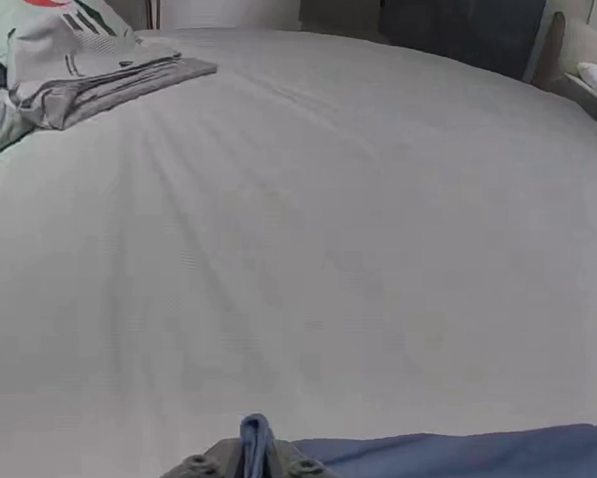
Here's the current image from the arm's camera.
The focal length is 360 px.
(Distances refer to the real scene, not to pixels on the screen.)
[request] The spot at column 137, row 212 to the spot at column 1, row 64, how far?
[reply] The actual distance between the spot at column 137, row 212 and the spot at column 1, row 64 is close to 52.2 cm.
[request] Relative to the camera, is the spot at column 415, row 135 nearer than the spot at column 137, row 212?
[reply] no
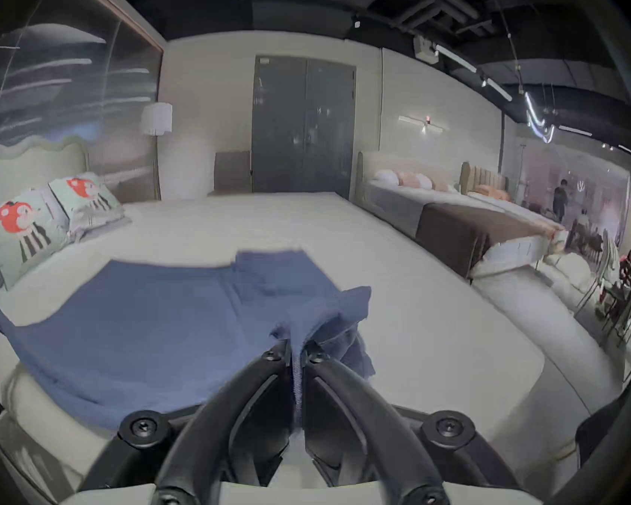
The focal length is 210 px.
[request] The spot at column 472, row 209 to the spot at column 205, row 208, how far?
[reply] The actual distance between the spot at column 472, row 209 and the spot at column 205, row 208 is close to 223.0 cm.
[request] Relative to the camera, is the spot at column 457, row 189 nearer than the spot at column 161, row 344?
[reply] no
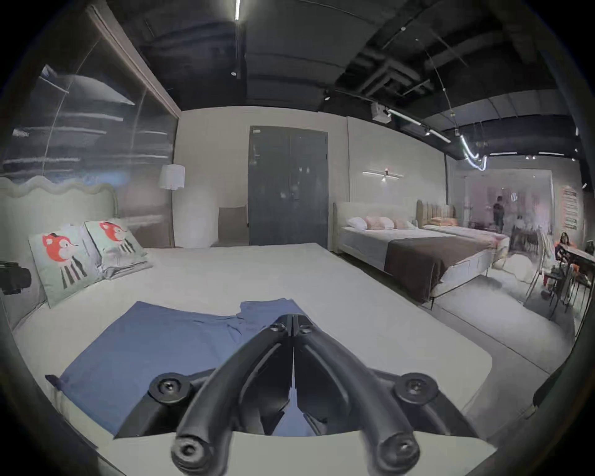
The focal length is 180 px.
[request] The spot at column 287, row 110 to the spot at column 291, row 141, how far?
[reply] The actual distance between the spot at column 287, row 110 and the spot at column 291, row 141 is close to 67.2 cm.
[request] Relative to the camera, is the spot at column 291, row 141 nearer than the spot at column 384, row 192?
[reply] yes
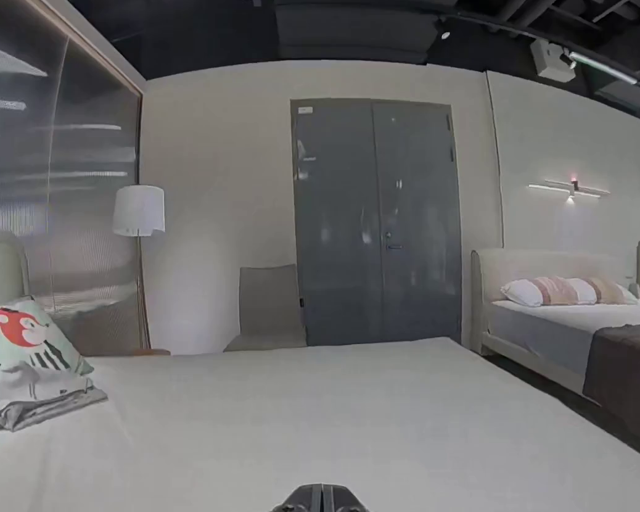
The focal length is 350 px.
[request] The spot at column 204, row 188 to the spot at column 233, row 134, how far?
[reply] The actual distance between the spot at column 204, row 188 and the spot at column 233, row 134 is close to 53.3 cm.
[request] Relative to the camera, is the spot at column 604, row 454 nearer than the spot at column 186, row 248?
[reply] yes
